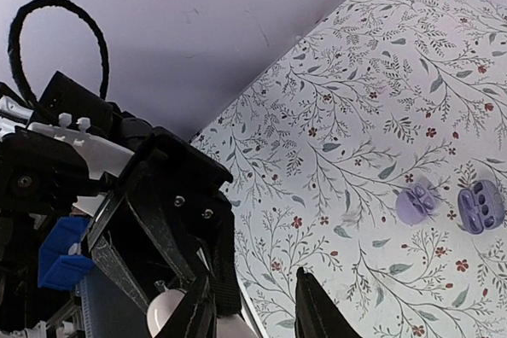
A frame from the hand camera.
Prompt: How close are the fingertips to the lilac charging case @ column 481, row 207, distance-wise? Use mm.
Response: 333 millimeters

